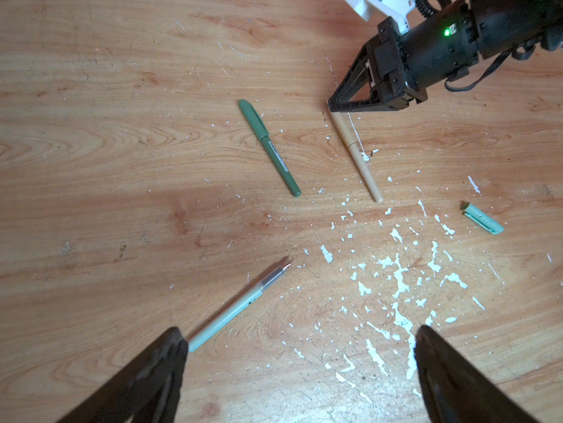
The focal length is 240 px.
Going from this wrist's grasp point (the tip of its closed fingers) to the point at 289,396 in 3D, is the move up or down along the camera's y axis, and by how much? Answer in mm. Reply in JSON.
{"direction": "down", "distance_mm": 118}

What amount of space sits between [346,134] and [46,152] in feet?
1.143

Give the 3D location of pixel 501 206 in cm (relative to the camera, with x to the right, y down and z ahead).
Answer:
(32.8, -0.7, 33.0)

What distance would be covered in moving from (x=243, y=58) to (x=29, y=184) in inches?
11.13

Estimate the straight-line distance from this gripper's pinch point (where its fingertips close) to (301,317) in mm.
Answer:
169

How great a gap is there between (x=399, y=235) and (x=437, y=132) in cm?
18.2

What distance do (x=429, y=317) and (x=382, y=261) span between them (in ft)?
0.259

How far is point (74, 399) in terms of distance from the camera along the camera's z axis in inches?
8.48

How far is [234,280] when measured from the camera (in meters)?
0.256

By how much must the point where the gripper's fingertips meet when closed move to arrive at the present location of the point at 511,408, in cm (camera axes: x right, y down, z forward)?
(5.4, 0.0, -3.6)

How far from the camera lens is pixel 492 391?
6.4cm

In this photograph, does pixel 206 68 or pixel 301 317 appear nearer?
pixel 301 317

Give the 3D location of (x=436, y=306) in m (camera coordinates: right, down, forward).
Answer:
(0.186, 0.105, 0.276)

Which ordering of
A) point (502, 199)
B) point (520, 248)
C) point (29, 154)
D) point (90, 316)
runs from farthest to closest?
point (502, 199) → point (520, 248) → point (29, 154) → point (90, 316)

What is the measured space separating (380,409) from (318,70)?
1.335ft

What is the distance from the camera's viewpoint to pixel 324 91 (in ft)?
1.128

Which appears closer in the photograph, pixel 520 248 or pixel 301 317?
pixel 301 317

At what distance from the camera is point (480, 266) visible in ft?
0.978

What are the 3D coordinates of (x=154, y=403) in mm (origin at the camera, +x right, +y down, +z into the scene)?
(-43, 61, 85)

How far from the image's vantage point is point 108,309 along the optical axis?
0.236m

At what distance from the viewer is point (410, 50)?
0.733 ft

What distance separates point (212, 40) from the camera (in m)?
0.342

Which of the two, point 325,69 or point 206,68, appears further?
point 325,69

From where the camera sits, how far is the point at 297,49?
0.360m

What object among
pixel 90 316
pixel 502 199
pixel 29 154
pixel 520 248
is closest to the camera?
pixel 90 316

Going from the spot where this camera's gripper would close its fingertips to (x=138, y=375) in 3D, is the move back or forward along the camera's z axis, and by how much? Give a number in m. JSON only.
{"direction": "back", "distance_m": 0.020}

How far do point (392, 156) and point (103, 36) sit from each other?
416 mm
